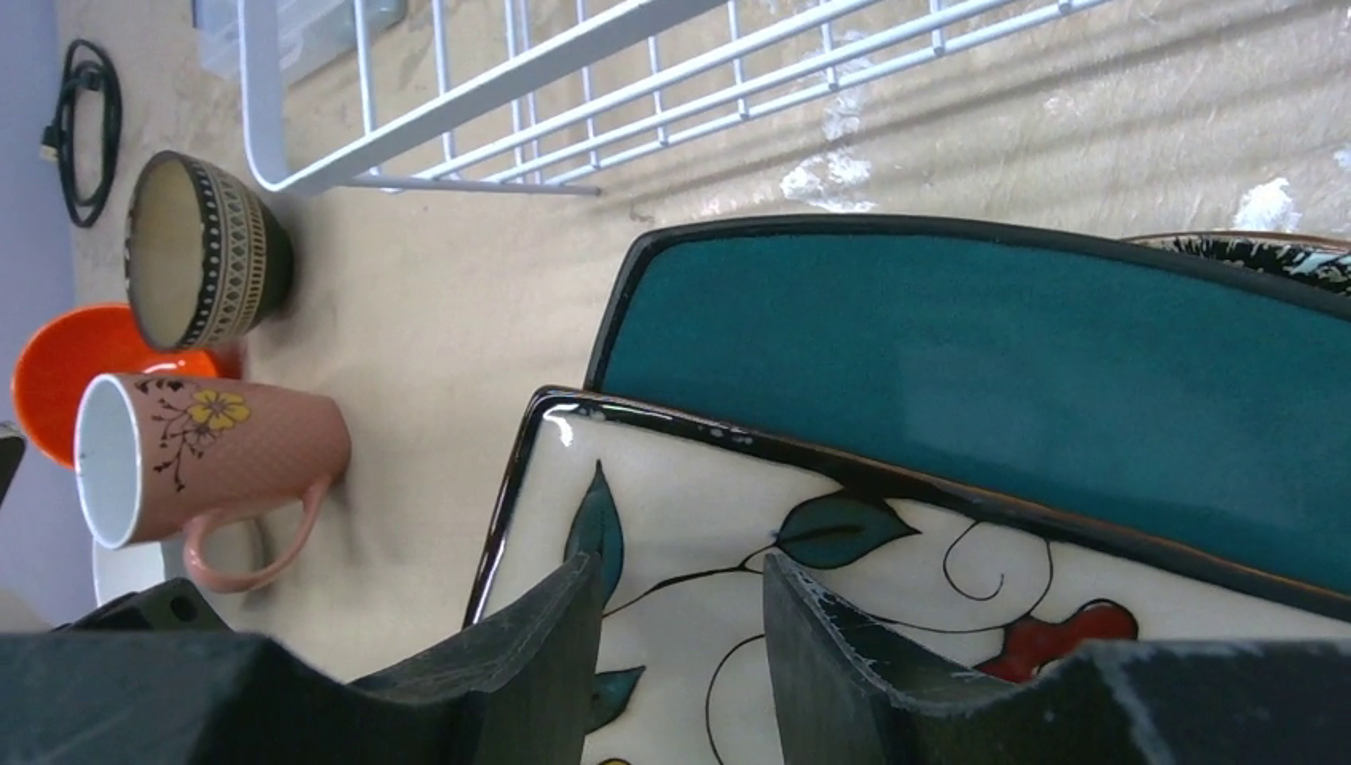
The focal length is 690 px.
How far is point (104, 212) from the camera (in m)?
0.603
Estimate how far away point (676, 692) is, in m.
0.160
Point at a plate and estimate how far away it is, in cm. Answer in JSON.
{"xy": [1001, 577], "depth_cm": 12.7}
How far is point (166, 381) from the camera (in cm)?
31.9
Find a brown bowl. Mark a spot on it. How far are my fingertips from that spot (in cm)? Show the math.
Where the fingertips would meet: pixel (677, 562), depth: about 14.6 cm
Brown bowl: pixel (209, 243), depth: about 35.4 cm
Forward = object depth - fingertip depth = 35.4 - 14.6 = 20.8 cm
Right of the fingertips: about -24.6 cm
Down from the fingertips: about -11.3 cm
Straight-line distance = sqrt(forward^2 + right^2 + down^2) = sqrt(20.8^2 + (-24.6)^2 + (-11.3)^2) = 34.1 cm
